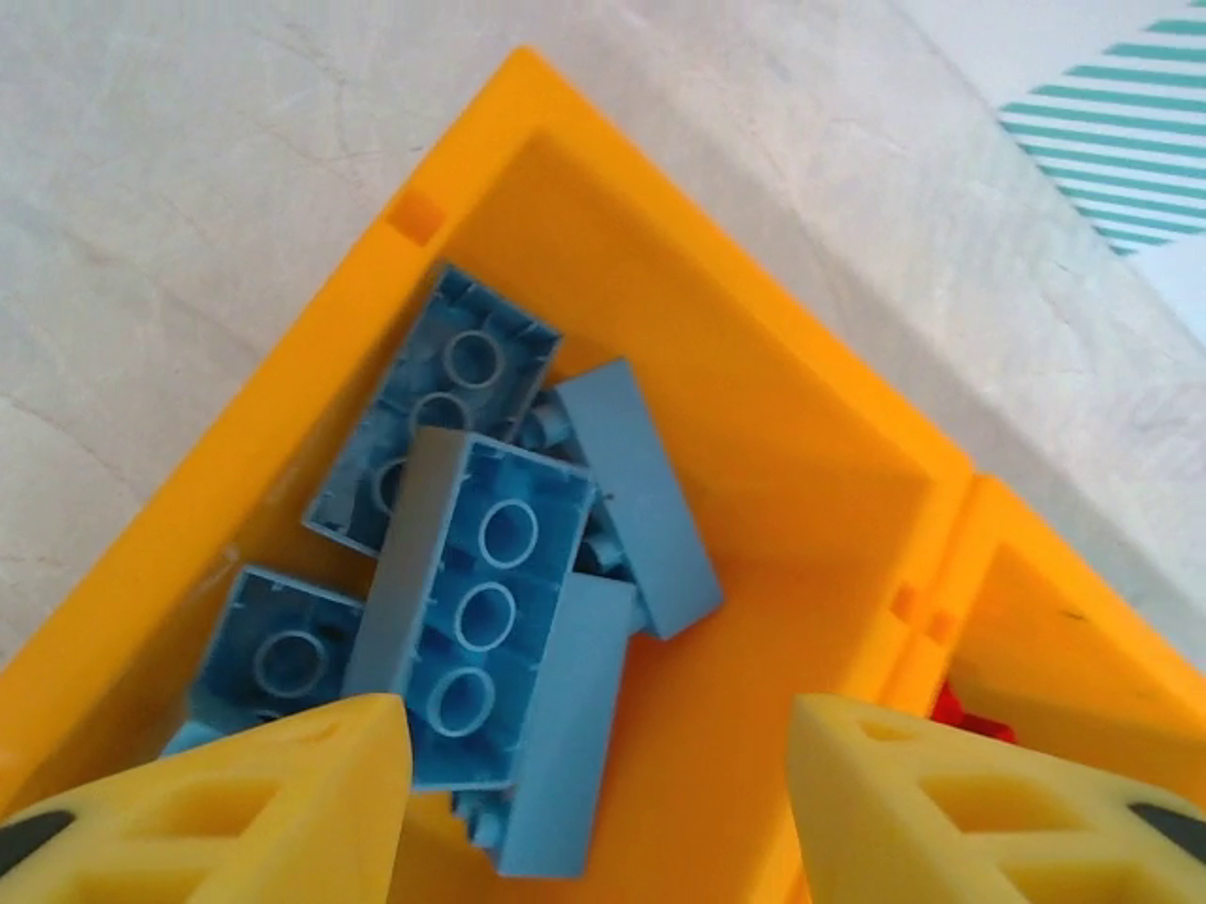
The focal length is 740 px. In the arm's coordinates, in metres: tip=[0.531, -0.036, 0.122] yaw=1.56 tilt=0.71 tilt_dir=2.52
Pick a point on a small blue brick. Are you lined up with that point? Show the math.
Small blue brick: pixel (592, 422)
Spot straight below the gripper: (471, 668)
Error right in the image ≈ 0.028 m
Error up in the image ≈ 0.049 m
Image right, in the arm's axes = (cos(yaw), sin(yaw)) = (cos(1.56), sin(1.56)) = (0.011, 1.000)
Image up, in the arm's axes = (-sin(yaw), cos(yaw)) = (-1.000, 0.011)
Move = error right × image right + error up × image up = 0.028 × (0.011, 1.000) + 0.049 × (-1.000, 0.011) = (-0.049, 0.029) m
New position = tip + move = (0.531, -0.036) + (-0.049, 0.029) = (0.482, -0.007) m
Distance to move = √((-0.049)² + 0.029²) = 0.057 m
Lined up (within 0.02 m)? 0.057 ≥ 0.02, so no
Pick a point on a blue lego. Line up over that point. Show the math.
Blue lego: pixel (483, 535)
Spot straight below the gripper: (471, 668)
Error right in the image ≈ 0.001 m
Error up in the image ≈ 0.025 m
Image right, in the arm's axes = (cos(yaw), sin(yaw)) = (cos(1.56), sin(1.56)) = (0.011, 1.000)
Image up, in the arm's axes = (-sin(yaw), cos(yaw)) = (-1.000, 0.011)
Move = error right × image right + error up × image up = 0.001 × (0.011, 1.000) + 0.025 × (-1.000, 0.011) = (-0.025, 0.001) m
New position = tip + move = (0.531, -0.036) + (-0.025, 0.001) = (0.506, -0.035) m
Distance to move = √((-0.025)² + 0.001²) = 0.025 m
Lined up before the move (within 0.02 m)? 0.025 ≥ 0.02, so no
